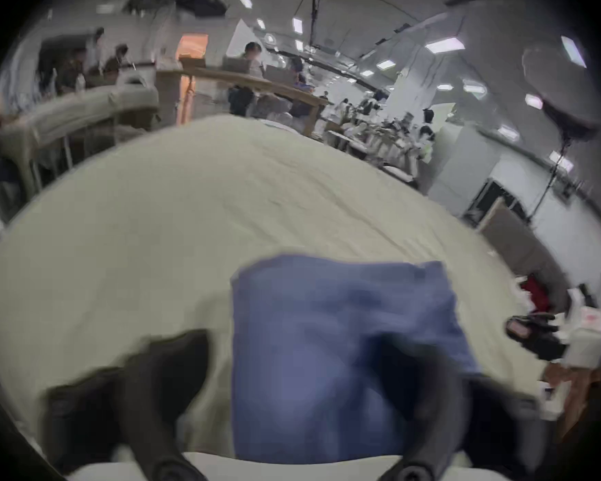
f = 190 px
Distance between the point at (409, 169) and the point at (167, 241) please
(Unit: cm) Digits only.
347.3
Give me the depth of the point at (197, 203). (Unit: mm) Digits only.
232
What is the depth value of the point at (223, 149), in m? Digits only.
0.399
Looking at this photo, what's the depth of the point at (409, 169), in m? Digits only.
2.788
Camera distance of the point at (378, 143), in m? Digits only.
3.518
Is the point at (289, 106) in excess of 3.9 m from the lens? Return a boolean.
False
